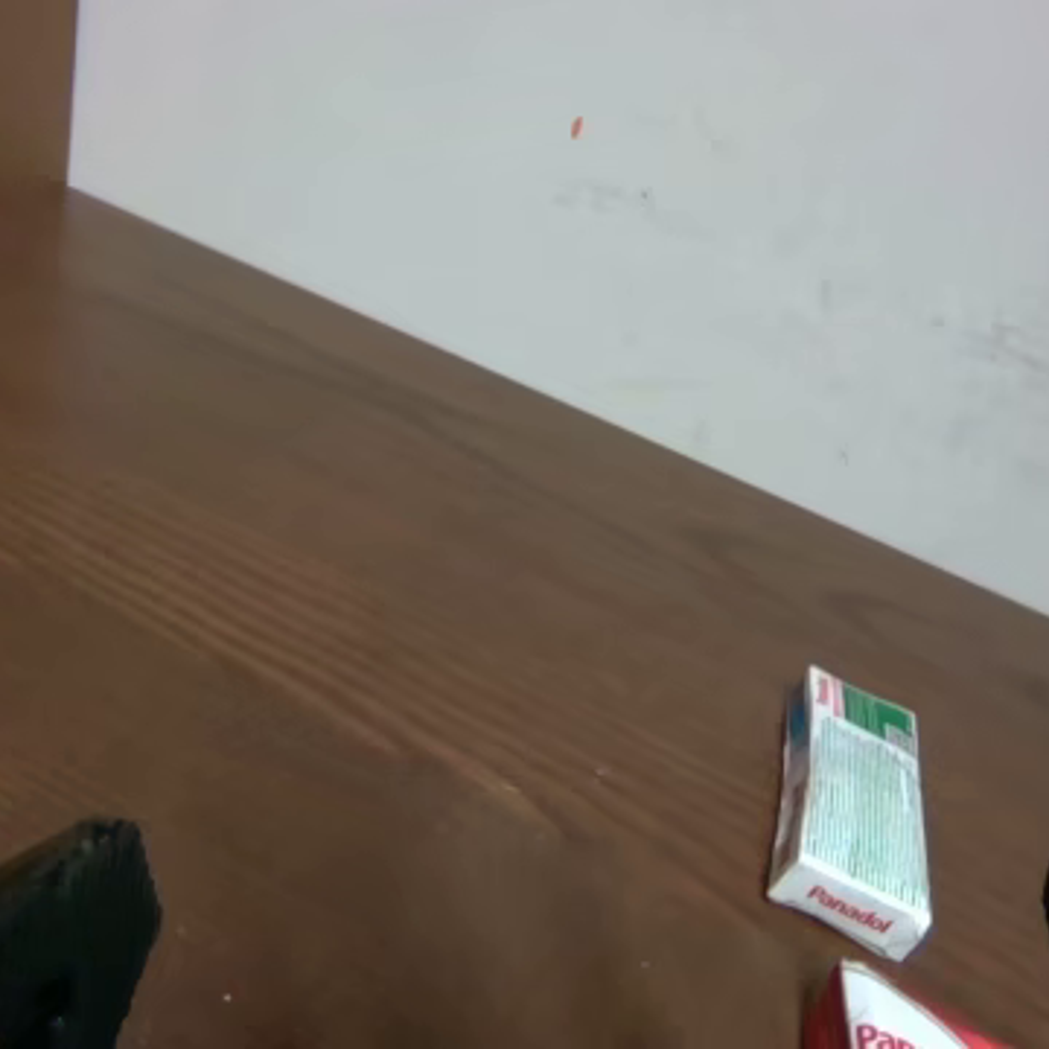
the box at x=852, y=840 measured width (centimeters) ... 5
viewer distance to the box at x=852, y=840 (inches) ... 13
